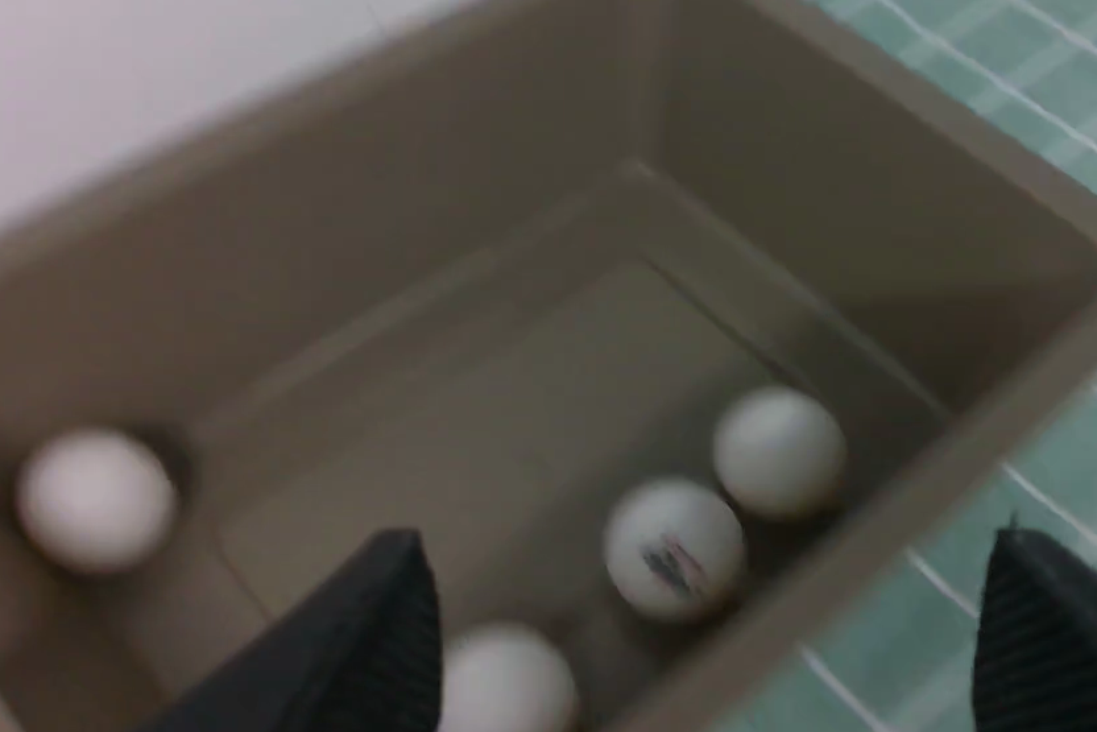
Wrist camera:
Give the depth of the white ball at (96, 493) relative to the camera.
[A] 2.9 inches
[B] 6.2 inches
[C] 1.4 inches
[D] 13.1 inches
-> [D]
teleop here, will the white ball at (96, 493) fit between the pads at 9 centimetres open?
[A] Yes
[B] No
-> [A]
